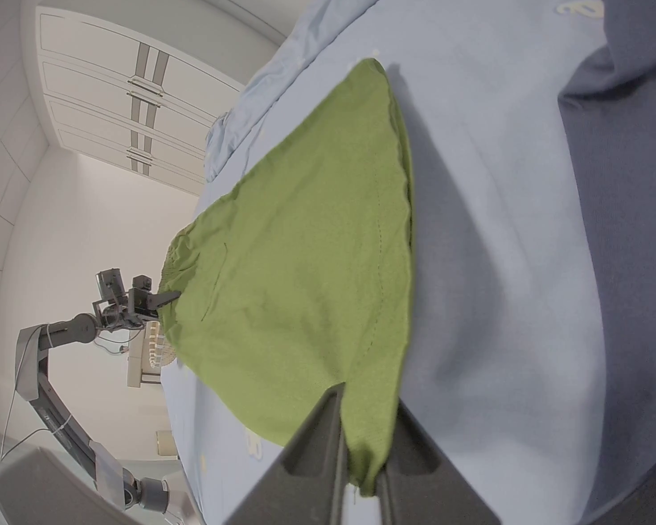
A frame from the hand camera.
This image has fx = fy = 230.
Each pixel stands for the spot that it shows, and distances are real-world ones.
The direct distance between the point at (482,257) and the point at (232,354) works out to 8.1 inches.
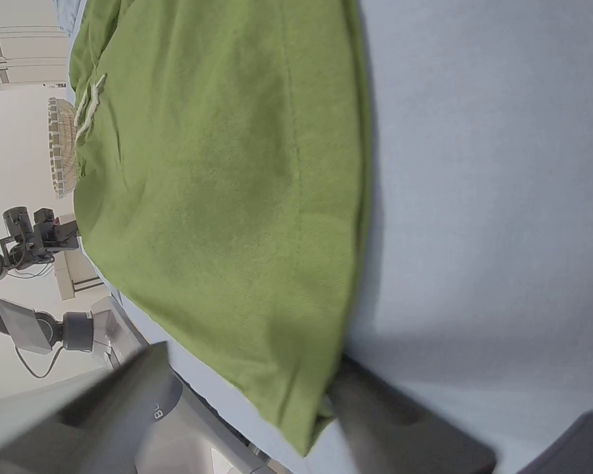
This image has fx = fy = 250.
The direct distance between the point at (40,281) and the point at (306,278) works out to 141.1 inches.
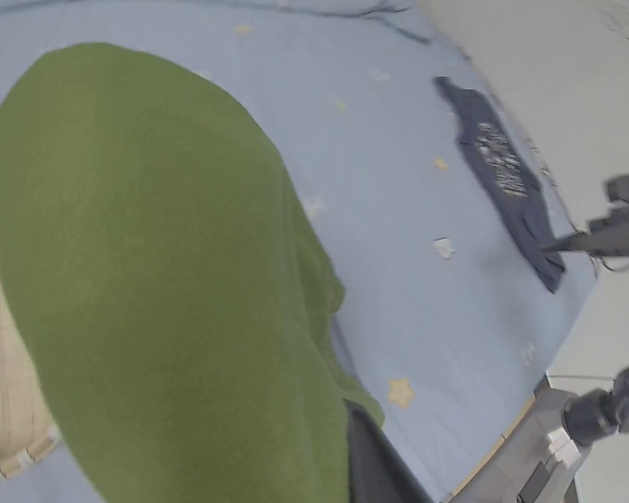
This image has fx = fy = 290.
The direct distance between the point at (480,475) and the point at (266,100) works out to 24.3 inches.
